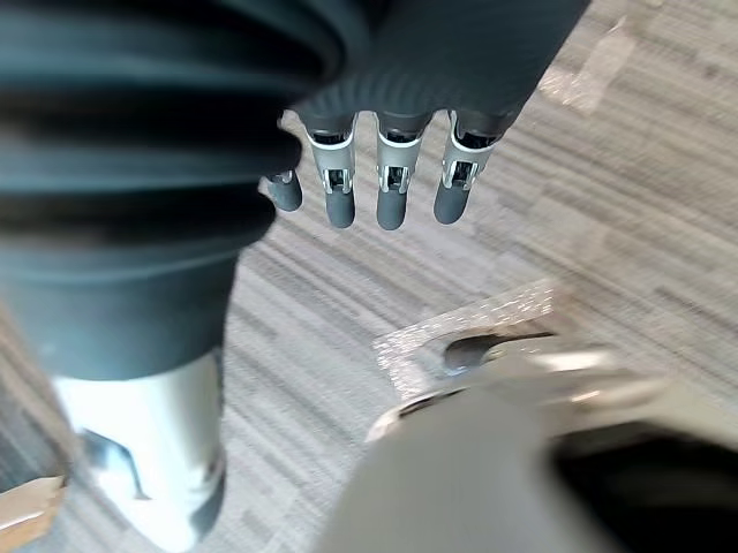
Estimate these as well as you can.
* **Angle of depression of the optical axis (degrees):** 75
